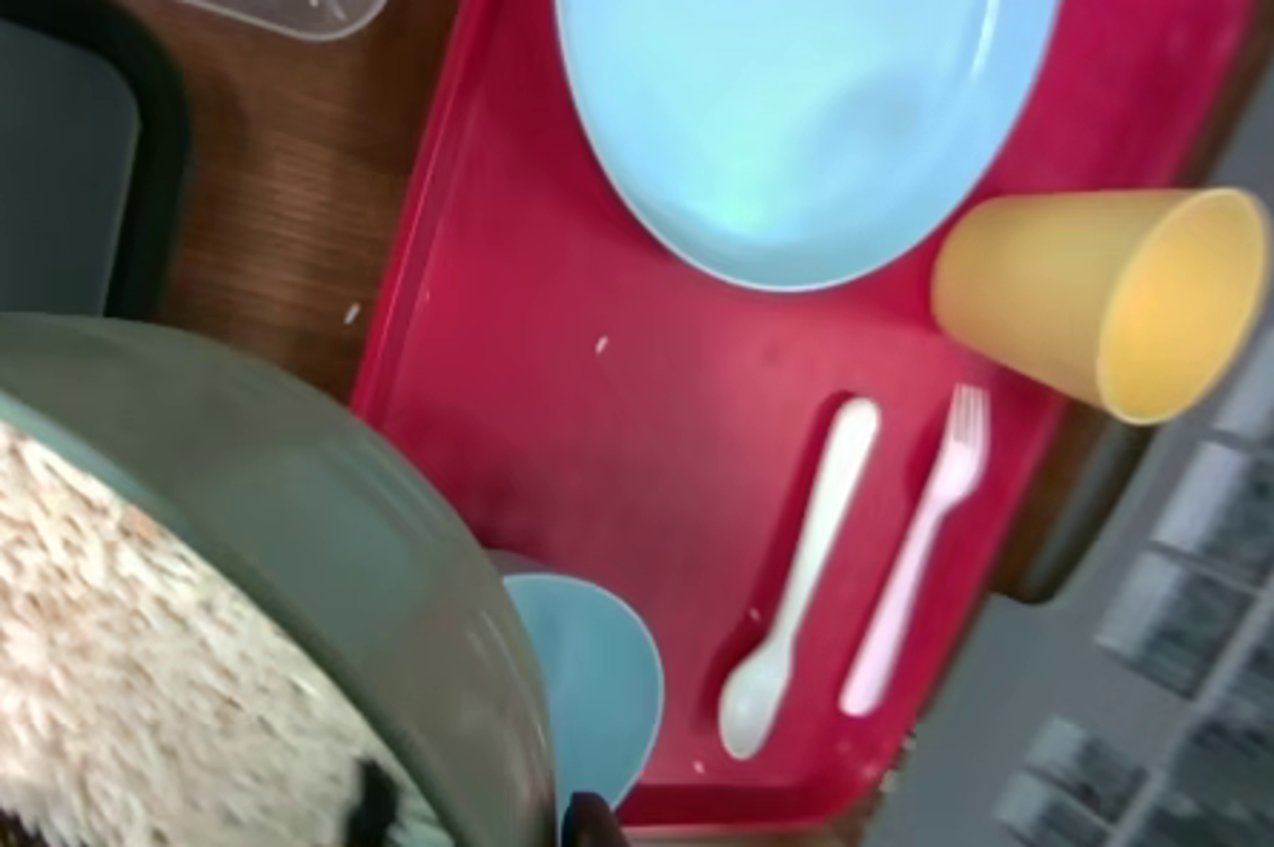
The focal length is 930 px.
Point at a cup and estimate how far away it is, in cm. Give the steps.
Pixel: (1100, 287)
Endpoints: (1102, 193), (1102, 407)
Span in pixels = 407 - 193 = 214 px
Real span ≈ 7.0 cm
Distance from the camera = focal length * real span / span in pixels = 930 * 7.0 / 214 = 30.4 cm
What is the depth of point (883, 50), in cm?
30.9
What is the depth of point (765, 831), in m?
0.447
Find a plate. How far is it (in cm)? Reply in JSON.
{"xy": [800, 115], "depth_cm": 30.5}
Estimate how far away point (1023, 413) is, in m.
0.401
